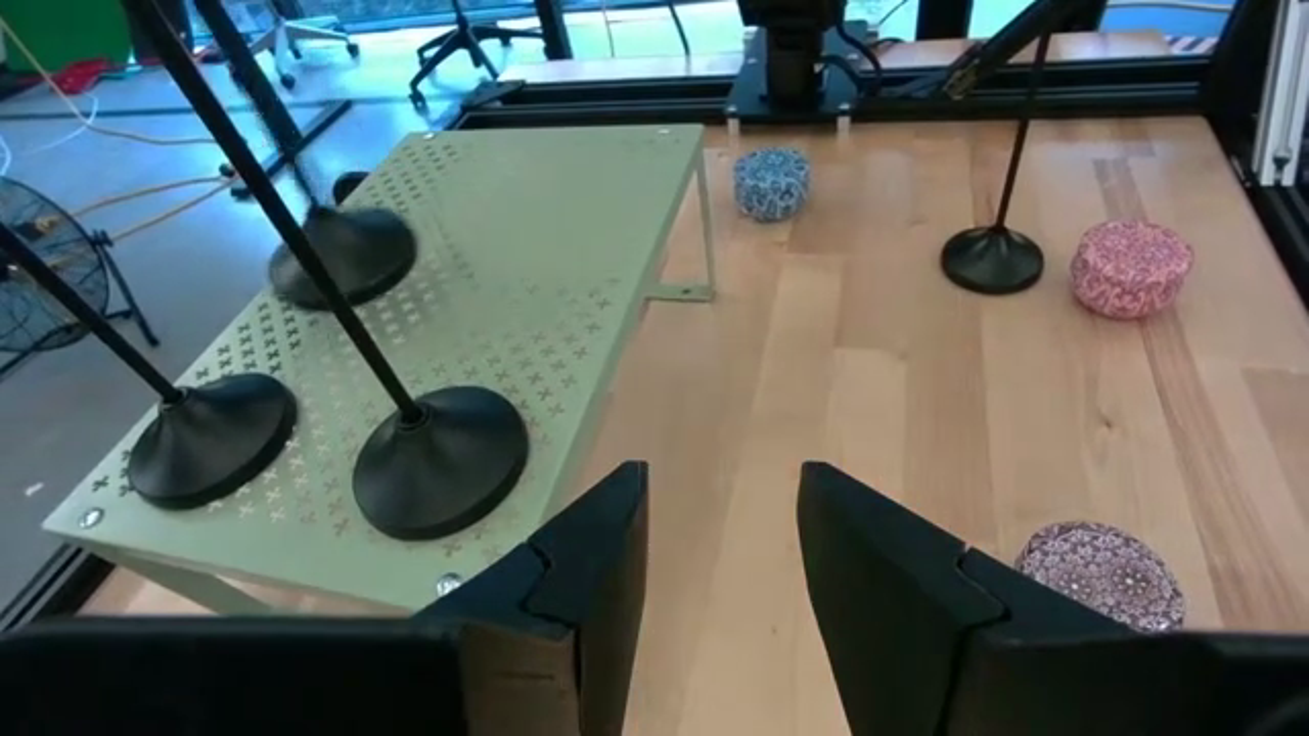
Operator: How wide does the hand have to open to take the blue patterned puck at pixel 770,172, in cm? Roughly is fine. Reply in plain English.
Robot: The physical width of the blue patterned puck at pixel 770,172 comes out to 6 centimetres.
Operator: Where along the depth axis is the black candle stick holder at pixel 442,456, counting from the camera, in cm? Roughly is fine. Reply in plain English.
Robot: The estimated depth of the black candle stick holder at pixel 442,456 from the camera is 24 centimetres.
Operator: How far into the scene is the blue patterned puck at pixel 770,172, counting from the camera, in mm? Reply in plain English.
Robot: Relative to the camera, the blue patterned puck at pixel 770,172 sits at a depth of 547 millimetres.
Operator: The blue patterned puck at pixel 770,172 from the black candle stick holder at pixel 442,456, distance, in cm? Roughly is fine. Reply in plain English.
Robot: The segment joining the blue patterned puck at pixel 770,172 and the black candle stick holder at pixel 442,456 has a length of 40 centimetres.
